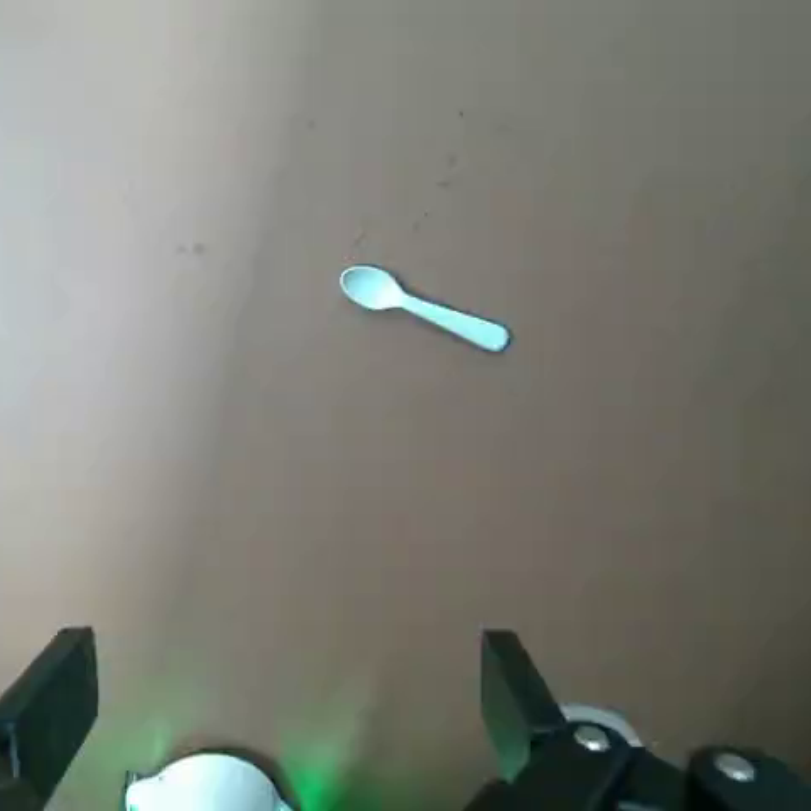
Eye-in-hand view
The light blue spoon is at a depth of 0.56 m.
